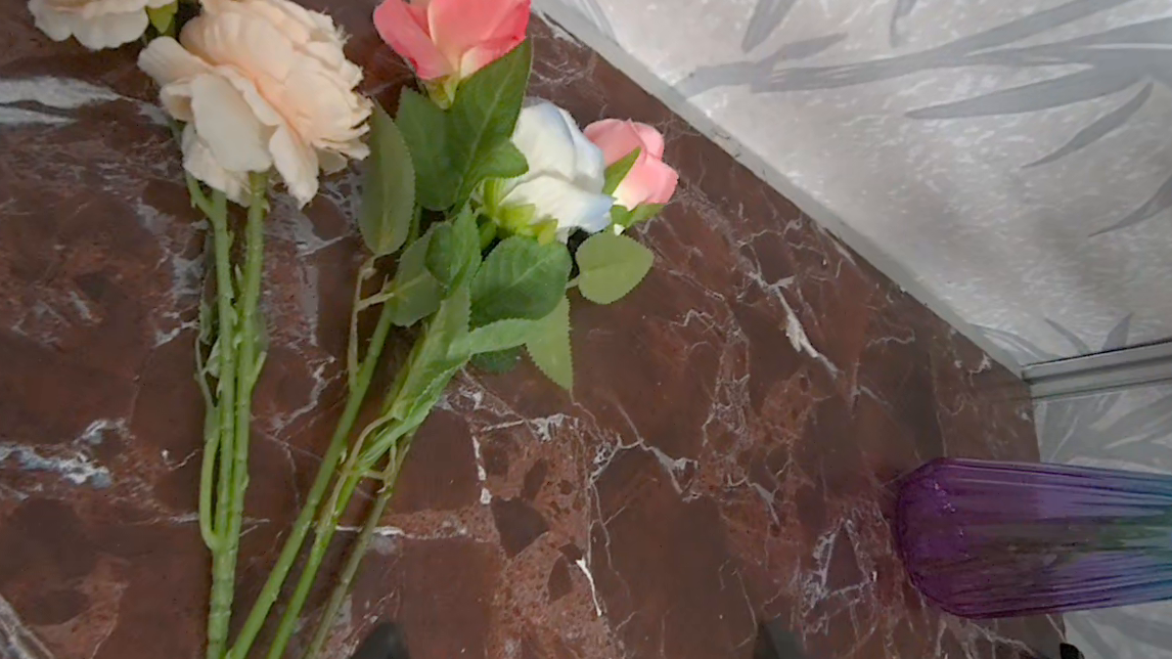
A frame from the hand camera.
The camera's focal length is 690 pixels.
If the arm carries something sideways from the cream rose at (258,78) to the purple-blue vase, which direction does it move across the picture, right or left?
right
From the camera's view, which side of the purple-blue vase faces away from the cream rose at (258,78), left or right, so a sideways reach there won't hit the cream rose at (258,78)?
right
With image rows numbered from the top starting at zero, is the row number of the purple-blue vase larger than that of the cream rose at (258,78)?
yes
